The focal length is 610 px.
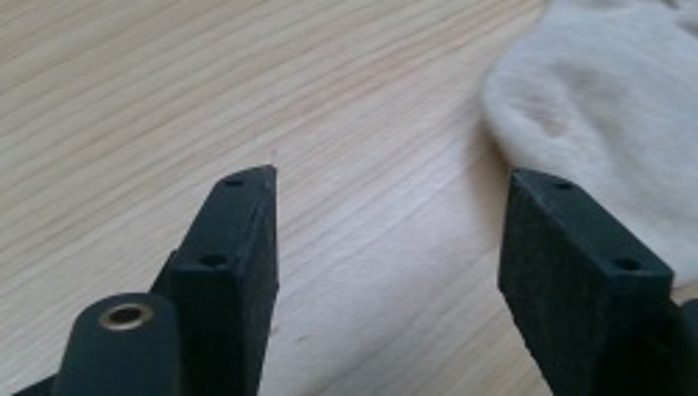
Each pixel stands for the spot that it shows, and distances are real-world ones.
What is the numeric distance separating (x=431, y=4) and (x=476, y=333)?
117 millimetres

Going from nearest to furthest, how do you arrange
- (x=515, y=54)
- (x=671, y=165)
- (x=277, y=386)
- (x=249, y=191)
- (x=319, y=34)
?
(x=249, y=191)
(x=277, y=386)
(x=671, y=165)
(x=515, y=54)
(x=319, y=34)

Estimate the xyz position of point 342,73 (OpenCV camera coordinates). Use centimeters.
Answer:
(-0.2, -3.8, 18.3)

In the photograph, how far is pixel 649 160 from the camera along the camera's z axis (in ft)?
0.498

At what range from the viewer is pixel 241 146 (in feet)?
0.542

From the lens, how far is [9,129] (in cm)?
16.7

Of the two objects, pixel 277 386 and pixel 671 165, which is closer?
pixel 277 386

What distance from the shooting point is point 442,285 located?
14.2 centimetres

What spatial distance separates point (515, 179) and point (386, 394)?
0.056 metres

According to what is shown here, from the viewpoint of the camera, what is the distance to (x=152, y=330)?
0.065 metres

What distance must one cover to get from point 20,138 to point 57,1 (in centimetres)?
6.2

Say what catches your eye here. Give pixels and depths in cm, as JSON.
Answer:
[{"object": "beige sock", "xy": [691, 71], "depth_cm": 17.7}, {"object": "wooden table", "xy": [20, 29], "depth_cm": 19.2}]

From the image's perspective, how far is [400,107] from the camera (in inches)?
6.90

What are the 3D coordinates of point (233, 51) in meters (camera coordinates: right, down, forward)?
(-0.036, -0.046, 0.188)

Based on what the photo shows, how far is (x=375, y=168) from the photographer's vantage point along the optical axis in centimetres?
16.2

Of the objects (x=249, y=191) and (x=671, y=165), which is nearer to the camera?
(x=249, y=191)

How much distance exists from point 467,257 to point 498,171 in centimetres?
2.9

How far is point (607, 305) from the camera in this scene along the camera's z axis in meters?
0.072
